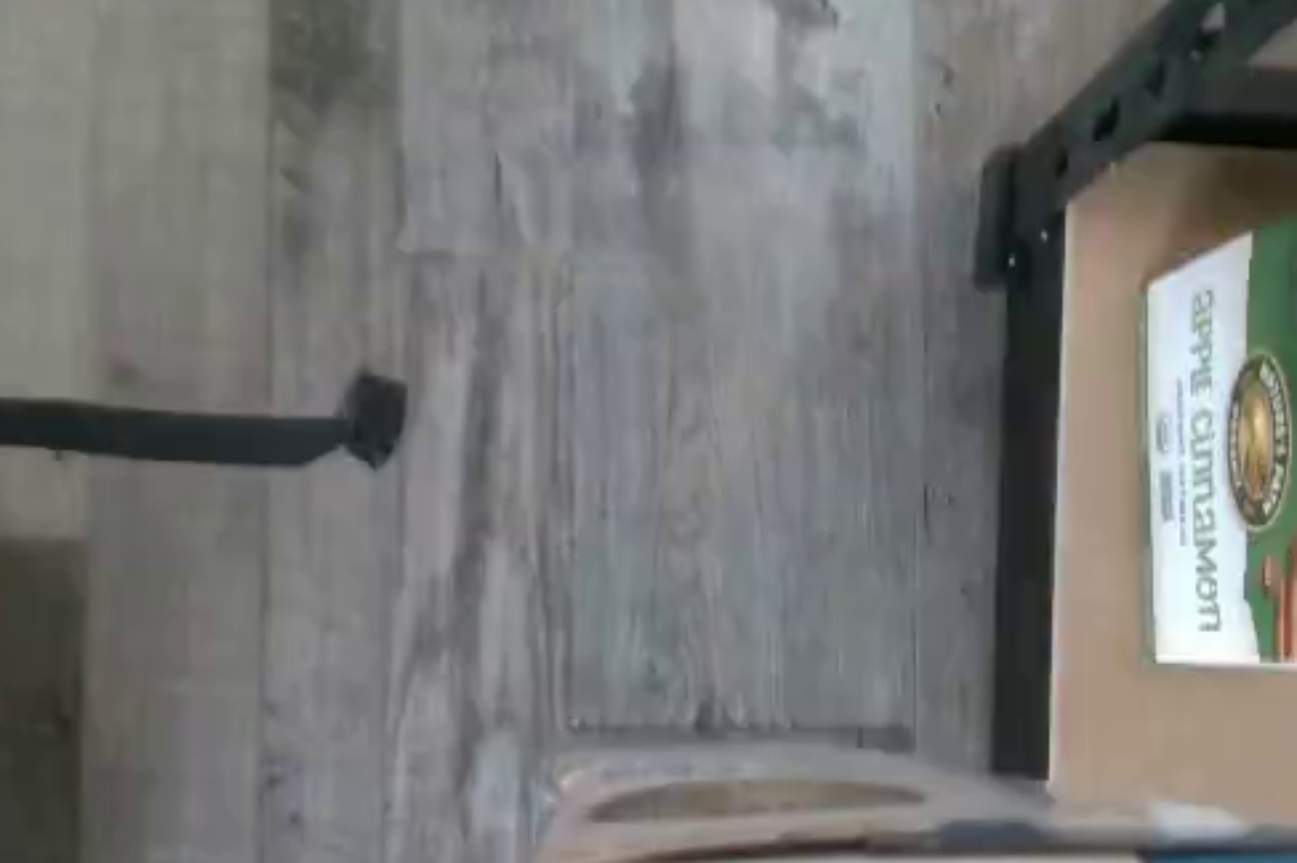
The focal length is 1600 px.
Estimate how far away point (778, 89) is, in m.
0.62
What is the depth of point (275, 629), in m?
0.61
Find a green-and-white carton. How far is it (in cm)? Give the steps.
Pixel: (1274, 440)
Edges: (1275, 225), (1275, 661)
Span in the image = 661 - 225 = 436 px
Actual span ≈ 12.0 cm
Distance = focal length × actual span / span in the image = 1600 × 12.0 / 436 = 44.0 cm
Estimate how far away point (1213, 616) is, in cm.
48.4
